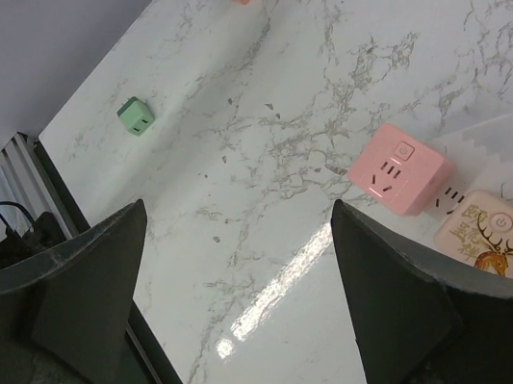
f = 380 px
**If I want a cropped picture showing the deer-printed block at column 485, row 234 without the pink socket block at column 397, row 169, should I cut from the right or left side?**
left

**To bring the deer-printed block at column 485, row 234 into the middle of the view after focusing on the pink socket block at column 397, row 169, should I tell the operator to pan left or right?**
right

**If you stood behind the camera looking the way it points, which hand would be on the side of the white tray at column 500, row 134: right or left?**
right

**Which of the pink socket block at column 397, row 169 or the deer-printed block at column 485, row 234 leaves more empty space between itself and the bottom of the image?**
the pink socket block

